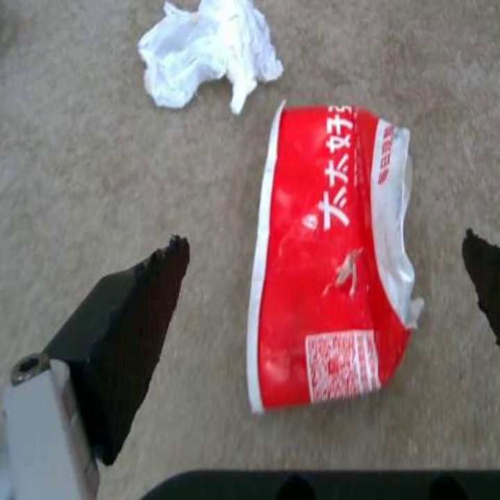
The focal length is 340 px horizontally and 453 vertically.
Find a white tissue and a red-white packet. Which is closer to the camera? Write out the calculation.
White tissue: at (205, 51), depth ≈ 25.9 cm
Red-white packet: at (331, 257), depth ≈ 20.4 cm
Depths: 20.4 < 25.9
Closer: red-white packet
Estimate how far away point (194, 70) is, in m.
0.260
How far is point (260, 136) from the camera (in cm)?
26.1
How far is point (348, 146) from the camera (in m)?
0.229
